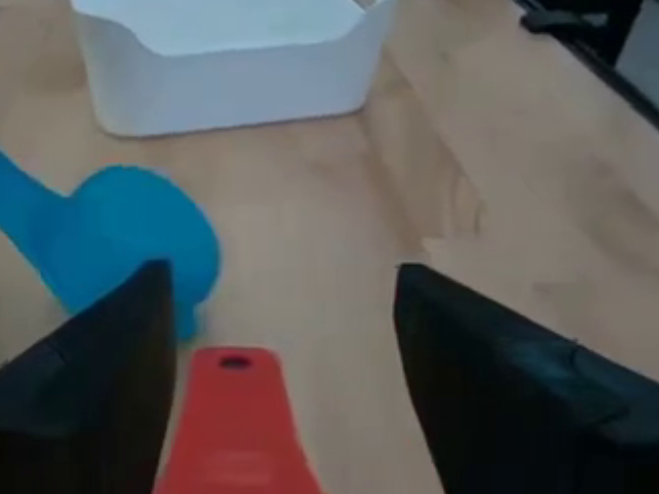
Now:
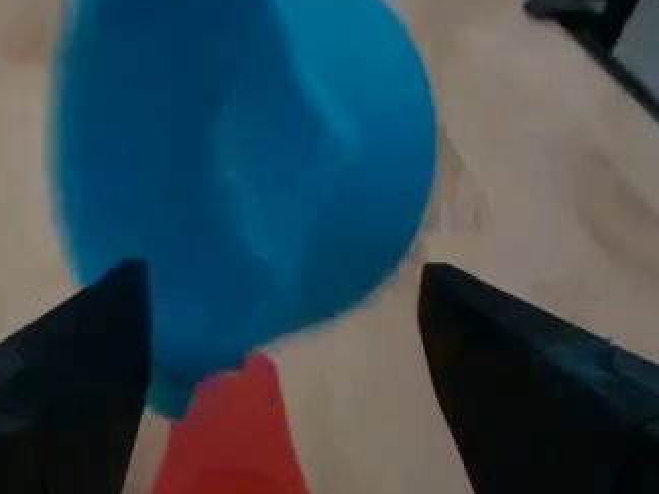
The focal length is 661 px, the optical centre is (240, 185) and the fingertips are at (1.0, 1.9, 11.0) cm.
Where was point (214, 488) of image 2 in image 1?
[222, 466]
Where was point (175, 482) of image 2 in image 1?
[186, 460]
